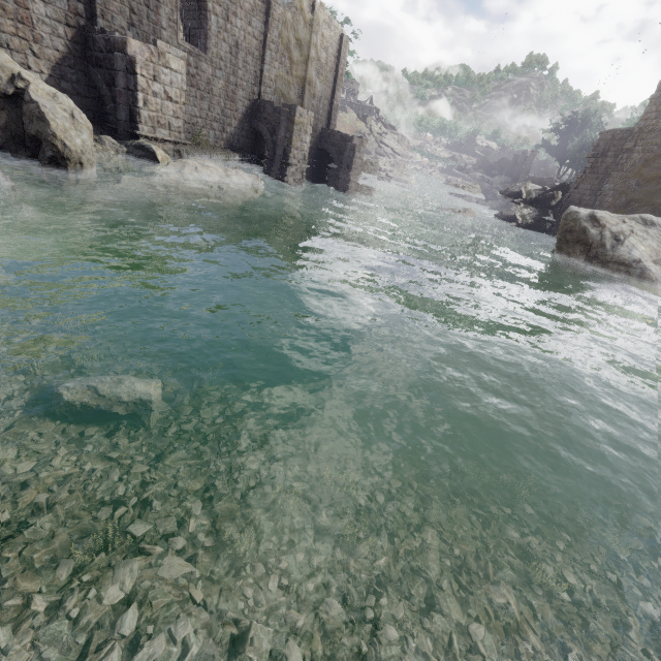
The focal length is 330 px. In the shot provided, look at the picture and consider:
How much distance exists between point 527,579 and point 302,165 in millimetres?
22884

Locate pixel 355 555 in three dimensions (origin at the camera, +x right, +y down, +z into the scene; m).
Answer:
(0.25, 2.18, 3.20)

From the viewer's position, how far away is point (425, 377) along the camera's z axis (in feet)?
21.0

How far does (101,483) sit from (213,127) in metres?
20.5

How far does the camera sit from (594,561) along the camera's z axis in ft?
12.0

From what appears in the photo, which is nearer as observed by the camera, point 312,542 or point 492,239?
point 312,542

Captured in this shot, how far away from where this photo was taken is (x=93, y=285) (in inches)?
232

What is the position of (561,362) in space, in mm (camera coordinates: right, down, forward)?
(5680, 775, 8133)

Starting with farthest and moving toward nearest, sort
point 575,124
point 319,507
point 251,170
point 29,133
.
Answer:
point 575,124
point 251,170
point 29,133
point 319,507

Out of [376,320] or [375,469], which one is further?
[376,320]

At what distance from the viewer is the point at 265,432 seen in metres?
4.27

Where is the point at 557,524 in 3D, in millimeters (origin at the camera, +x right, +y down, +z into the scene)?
(2757, 2355, 4020)

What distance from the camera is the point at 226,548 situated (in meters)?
2.93

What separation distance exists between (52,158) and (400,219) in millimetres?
17315

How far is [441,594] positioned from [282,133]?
2249cm

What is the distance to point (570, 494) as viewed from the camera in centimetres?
450

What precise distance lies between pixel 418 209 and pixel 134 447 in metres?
26.8

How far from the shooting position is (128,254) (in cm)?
705

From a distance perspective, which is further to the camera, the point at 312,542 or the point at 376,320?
the point at 376,320

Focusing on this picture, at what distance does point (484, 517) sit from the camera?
390cm

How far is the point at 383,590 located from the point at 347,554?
42 cm

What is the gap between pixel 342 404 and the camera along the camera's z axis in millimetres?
5137

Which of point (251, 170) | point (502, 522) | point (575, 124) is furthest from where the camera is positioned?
point (575, 124)
